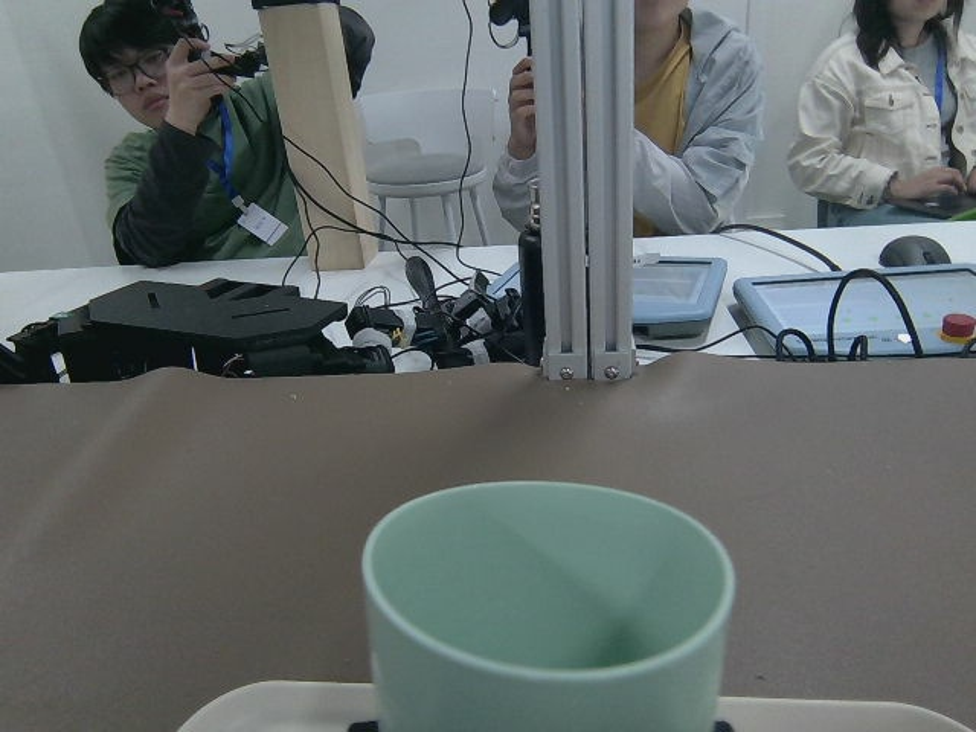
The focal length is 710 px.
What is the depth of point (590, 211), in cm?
48.9
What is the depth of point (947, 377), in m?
0.498
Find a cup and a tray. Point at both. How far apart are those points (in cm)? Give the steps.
Cup: at (534, 606), depth ≈ 18.7 cm
Tray: at (269, 705), depth ≈ 29.2 cm
Gap in the image plane ≈ 12.8 cm
Depth gap = 29.2 − 18.7 = 10.5 cm
Straight-line distance = √(gap in the image plane² + depth gap²) = √(12.8² + 10.5²) = 16.6 cm
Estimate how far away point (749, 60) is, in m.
1.207
